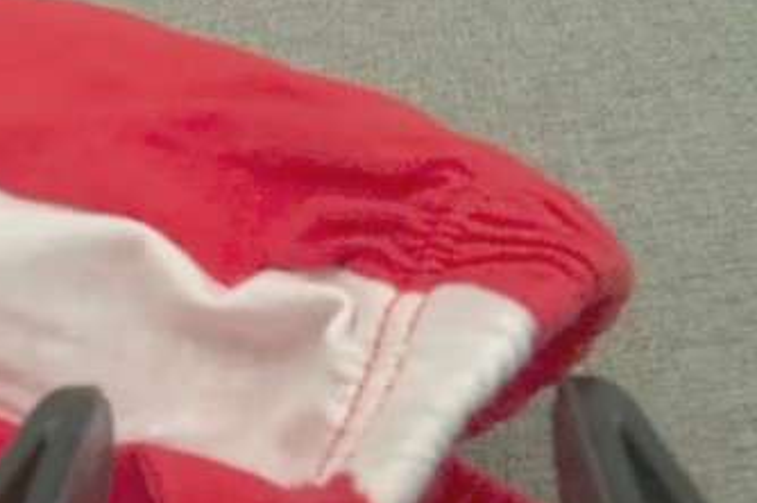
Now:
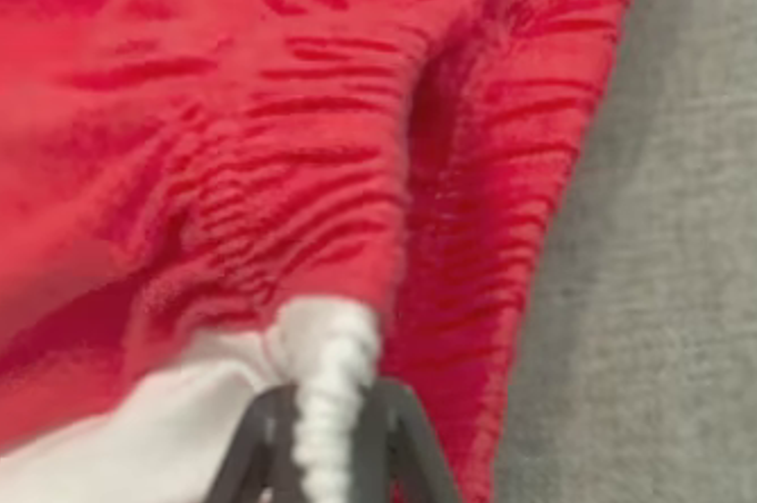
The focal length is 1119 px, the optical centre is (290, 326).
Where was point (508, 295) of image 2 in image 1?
moved
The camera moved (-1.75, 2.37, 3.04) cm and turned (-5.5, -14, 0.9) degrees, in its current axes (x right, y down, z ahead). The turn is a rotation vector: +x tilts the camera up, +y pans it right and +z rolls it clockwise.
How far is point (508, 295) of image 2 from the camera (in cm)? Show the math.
In image 1: it moved, so can't triangulate
Depth ≈ 12.2 cm
